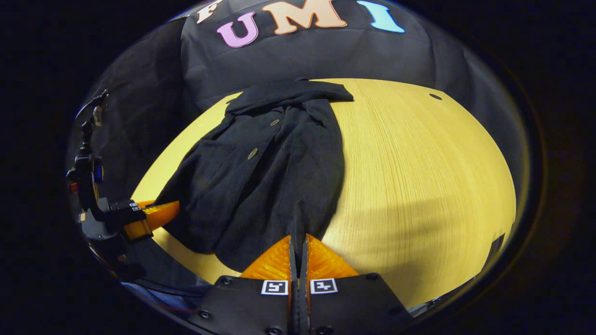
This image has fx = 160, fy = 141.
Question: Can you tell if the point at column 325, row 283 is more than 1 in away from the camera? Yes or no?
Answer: Yes

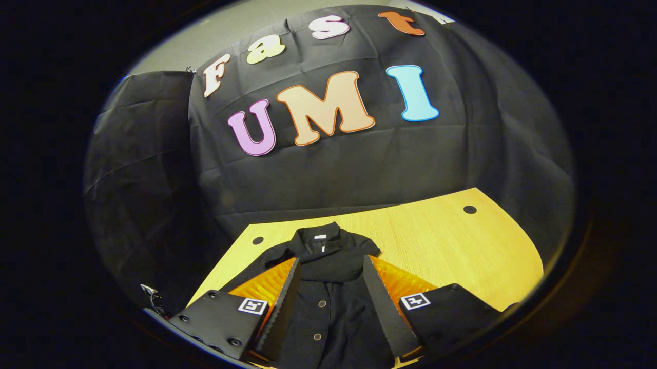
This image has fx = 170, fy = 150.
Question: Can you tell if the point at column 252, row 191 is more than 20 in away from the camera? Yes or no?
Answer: Yes

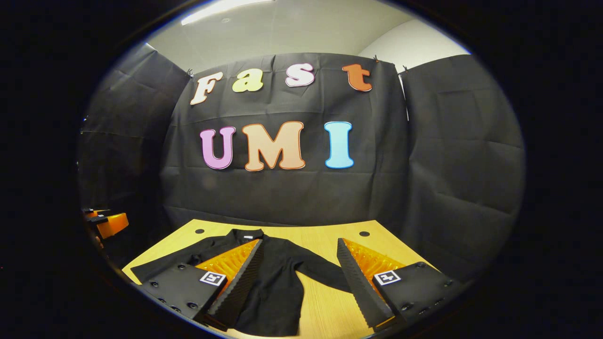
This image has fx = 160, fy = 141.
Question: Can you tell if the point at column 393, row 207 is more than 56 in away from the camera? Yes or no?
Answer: No

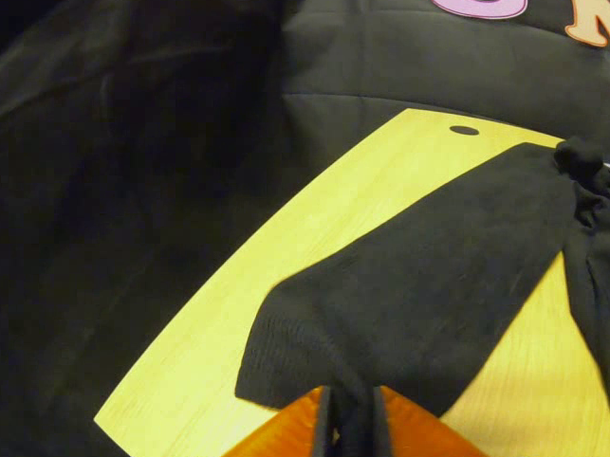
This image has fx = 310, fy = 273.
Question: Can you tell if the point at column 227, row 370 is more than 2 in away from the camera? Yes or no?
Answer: Yes

